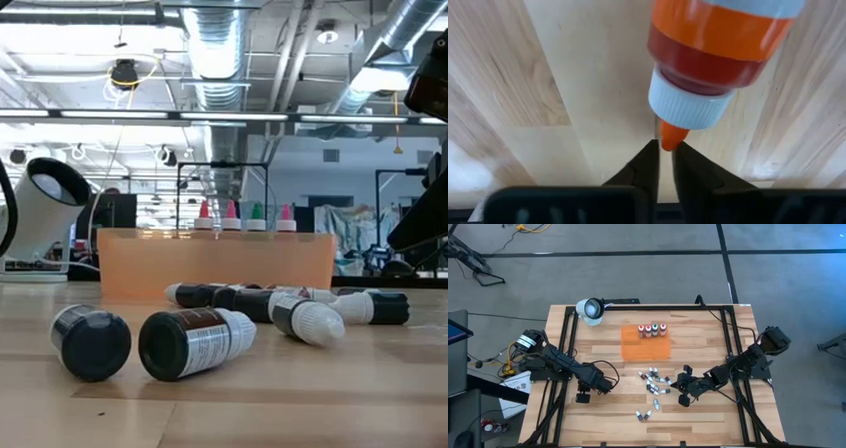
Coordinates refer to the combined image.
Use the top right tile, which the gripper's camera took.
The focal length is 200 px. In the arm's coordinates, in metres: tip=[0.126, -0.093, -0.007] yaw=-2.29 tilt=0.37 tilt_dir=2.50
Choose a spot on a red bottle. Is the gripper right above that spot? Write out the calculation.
Red bottle: pixel (719, 46)
Going straight down, the gripper lands at: (665, 136)
Error right in the image ~ 0.009 m
Error up in the image ~ 0.064 m
Image right, in the arm's axes = (cos(yaw), sin(yaw)) = (cos(-2.29), sin(-2.29)) = (-0.659, -0.752)
Image up, in the arm's axes = (-sin(yaw), cos(yaw)) = (0.752, -0.659)
Move = error right * image right + error up * image up = 0.009 * (-0.659, -0.752) + 0.064 * (0.752, -0.659) = (0.042, -0.049) m
New position = tip + move = (0.126, -0.093) + (0.042, -0.049) = (0.168, -0.142) m
Length of the move = sqrt(0.042**2 + (-0.049)**2) = 0.065 m
Lined up (within 0.02 m)? 0.065 >= 0.02, so no
